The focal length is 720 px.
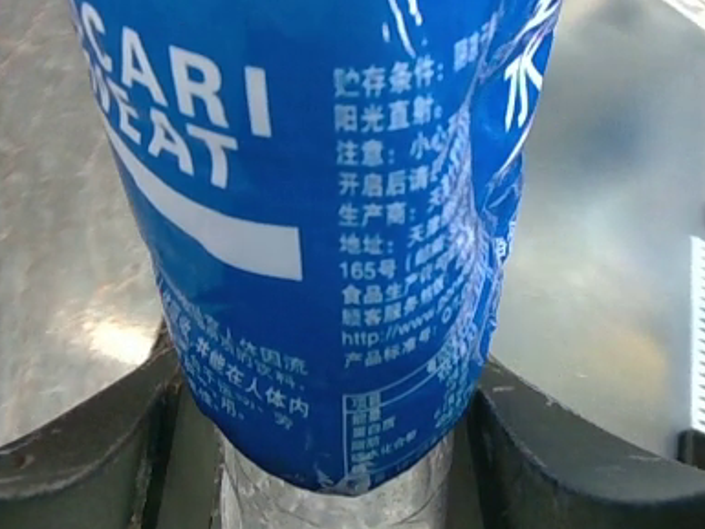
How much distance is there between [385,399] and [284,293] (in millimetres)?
19

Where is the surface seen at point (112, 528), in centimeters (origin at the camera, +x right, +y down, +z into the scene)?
(-2.2, 2.4, 6.6)

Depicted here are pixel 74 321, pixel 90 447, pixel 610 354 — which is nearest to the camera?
pixel 90 447

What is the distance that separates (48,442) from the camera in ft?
0.268

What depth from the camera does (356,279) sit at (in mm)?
65

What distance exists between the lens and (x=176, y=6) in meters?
0.051

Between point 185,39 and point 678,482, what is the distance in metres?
0.060

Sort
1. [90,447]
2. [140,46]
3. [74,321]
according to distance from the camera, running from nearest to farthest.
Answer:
[140,46] → [90,447] → [74,321]

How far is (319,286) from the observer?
0.214 ft

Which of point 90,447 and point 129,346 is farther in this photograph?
point 129,346

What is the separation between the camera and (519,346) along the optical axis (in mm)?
560

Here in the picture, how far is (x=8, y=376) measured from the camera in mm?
379

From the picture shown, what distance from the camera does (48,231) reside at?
408mm

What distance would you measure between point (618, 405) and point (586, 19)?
384 millimetres

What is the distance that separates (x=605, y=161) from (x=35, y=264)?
50.5cm

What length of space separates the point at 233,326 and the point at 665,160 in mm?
736

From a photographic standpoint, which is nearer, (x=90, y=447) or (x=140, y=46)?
(x=140, y=46)

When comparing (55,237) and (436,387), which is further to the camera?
(55,237)

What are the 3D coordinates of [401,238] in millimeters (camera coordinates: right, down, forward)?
(4, -2, 63)

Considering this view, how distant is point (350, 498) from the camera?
9.7 cm

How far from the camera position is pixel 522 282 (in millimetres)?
580

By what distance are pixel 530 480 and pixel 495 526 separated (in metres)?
0.018

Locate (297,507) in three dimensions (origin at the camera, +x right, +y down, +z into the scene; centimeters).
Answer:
(-0.8, 3.4, 10.1)
